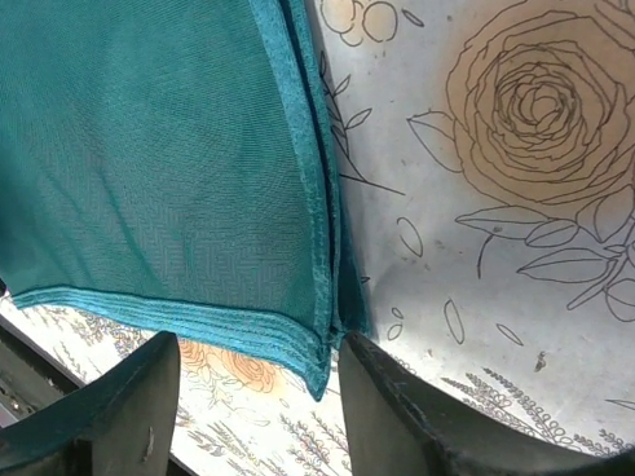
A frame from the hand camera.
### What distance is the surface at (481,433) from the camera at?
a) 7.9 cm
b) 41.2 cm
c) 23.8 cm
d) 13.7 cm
a

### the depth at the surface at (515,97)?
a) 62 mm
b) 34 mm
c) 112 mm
c

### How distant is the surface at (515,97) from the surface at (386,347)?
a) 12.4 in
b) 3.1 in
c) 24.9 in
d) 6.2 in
b

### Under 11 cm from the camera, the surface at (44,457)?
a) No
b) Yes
b

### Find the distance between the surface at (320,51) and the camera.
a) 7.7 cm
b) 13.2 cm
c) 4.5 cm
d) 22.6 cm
b

